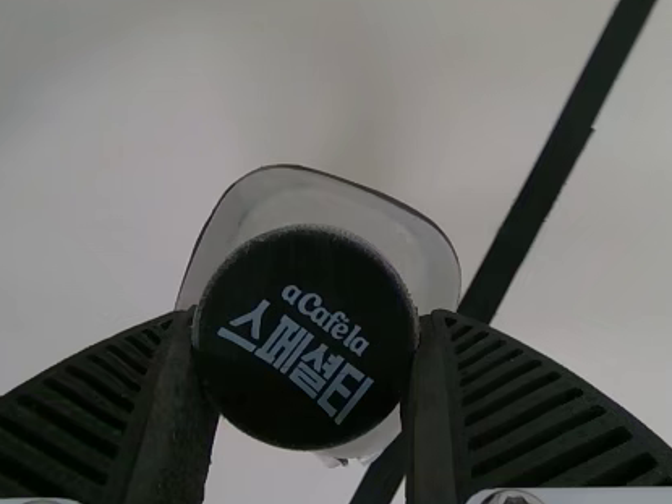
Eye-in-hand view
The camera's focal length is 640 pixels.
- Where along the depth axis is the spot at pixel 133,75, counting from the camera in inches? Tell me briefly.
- 12.8 in or so.
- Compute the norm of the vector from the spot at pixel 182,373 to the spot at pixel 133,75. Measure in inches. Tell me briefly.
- Somewhere around 10.3 in.
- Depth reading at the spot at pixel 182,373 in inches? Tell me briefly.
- The camera is 4.0 in from the spot at pixel 182,373.
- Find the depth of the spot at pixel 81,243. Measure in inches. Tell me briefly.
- Roughly 12.5 in.
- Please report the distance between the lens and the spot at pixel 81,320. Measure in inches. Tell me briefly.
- The camera is 12.4 in from the spot at pixel 81,320.
